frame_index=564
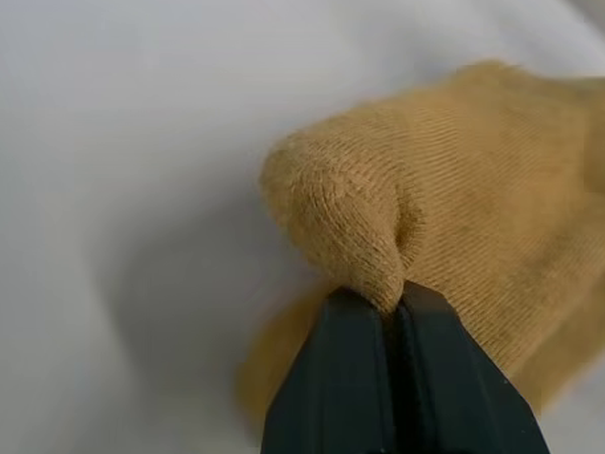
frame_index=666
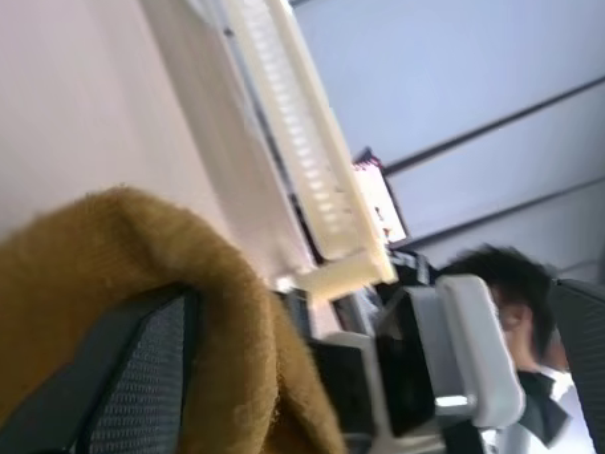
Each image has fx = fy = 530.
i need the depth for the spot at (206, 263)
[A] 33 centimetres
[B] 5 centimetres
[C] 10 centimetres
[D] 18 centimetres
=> [C]
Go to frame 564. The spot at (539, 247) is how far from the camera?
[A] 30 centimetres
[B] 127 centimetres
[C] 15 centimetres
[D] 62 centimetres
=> [C]
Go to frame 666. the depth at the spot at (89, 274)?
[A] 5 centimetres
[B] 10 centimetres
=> [B]
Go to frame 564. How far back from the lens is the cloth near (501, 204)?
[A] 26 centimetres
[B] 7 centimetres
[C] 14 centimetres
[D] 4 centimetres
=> [C]
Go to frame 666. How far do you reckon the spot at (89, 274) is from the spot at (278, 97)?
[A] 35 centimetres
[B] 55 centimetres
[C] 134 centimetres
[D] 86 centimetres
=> [A]
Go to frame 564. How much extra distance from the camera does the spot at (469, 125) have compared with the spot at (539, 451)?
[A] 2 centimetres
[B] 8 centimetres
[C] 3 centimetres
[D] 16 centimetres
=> [B]
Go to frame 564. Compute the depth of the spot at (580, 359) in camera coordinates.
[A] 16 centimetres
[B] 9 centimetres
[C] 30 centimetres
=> [A]
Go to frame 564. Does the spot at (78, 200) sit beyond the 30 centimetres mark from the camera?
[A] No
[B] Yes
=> [A]
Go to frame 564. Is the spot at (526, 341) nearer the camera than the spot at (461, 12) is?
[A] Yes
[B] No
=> [A]
